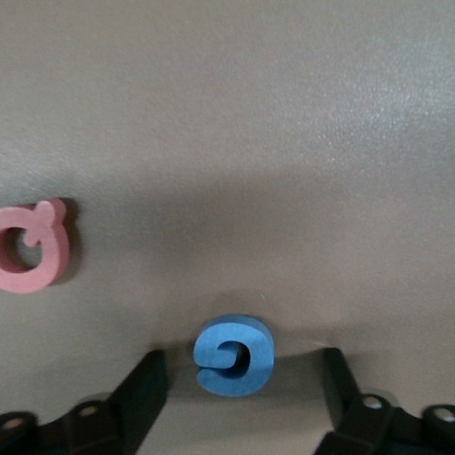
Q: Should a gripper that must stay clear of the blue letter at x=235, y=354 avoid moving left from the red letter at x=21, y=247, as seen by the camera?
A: no
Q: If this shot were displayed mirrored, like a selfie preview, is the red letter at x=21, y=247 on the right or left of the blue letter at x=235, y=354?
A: right
